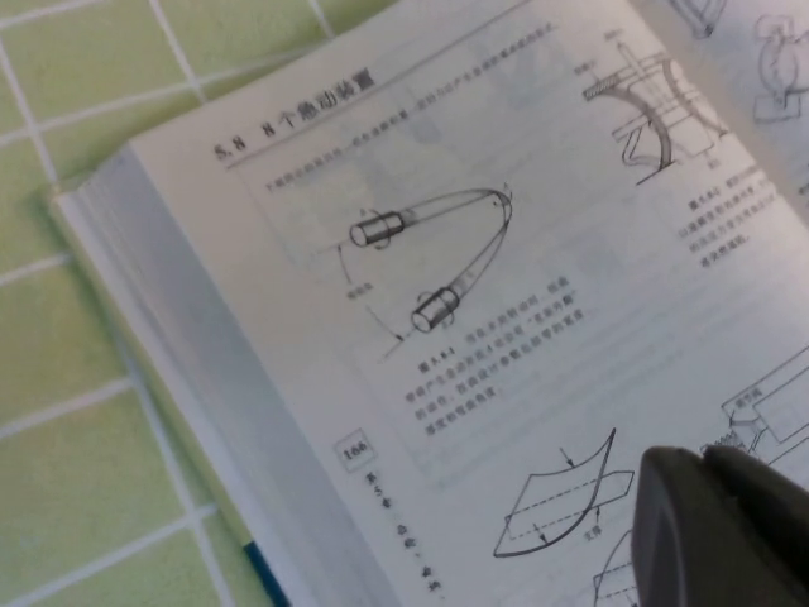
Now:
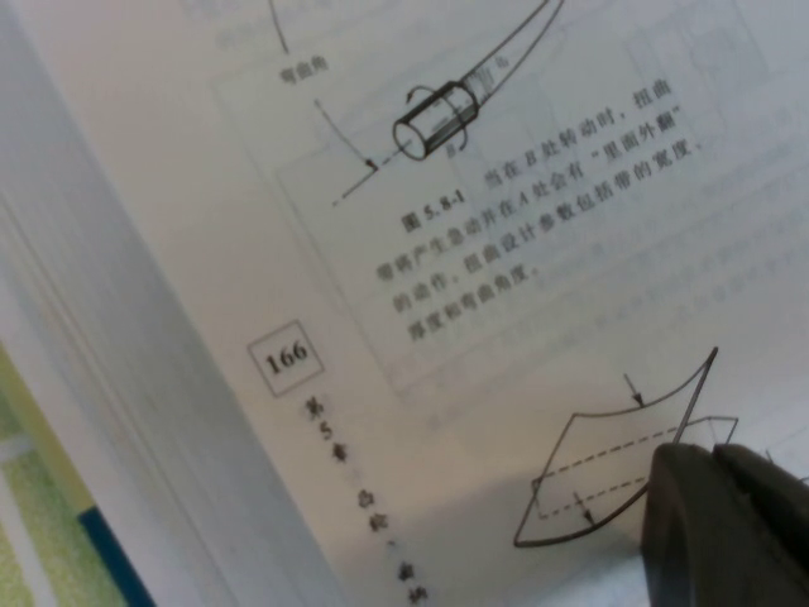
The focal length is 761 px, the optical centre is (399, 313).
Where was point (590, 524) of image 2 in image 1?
[544, 542]
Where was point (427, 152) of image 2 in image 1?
[431, 327]
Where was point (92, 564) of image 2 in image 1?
[252, 583]
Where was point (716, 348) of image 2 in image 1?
[614, 428]
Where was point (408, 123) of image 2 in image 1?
[419, 312]
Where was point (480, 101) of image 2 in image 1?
[460, 297]
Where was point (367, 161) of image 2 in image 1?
[397, 336]
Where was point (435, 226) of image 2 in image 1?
[438, 369]
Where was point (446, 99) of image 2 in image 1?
[440, 297]
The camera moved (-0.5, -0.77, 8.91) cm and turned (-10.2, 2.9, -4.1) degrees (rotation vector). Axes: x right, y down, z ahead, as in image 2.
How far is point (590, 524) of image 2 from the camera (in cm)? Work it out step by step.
In image 1: (544, 542)
Lens distortion: small
With the camera's turn undone = (544, 542) rotated by (10.2, -2.9, 4.1) degrees = (489, 407)
Parallax in y = 407 - 524 = -117 px
Pixels from centre = 407 - 313 = 94 px
Depth = (focal length * move down - pixels from centre * move ahead) / parallax = (761 * (-0.77) - 94 * 8.91) / (-117) = (-585.97 - 837.54) / (-117) = -1423.51 / (-117) = 12.2 cm
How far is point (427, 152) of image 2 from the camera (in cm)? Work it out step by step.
In image 1: (431, 327)
Lens distortion: small
With the camera's turn undone = (431, 327) rotated by (10.2, -2.9, 4.1) degrees = (396, 192)
Parallax in y = 192 - 152 = 40 px
Pixels from centre = 192 - 313 = -121 px
Depth = (focal length * move down - pixels from centre * move ahead) / parallax = (761 * (-0.77) - (-121) * 8.91) / 40 = (-585.97 - (-1078.11)) / 40 = 492.14 / 40 = 12.3 cm
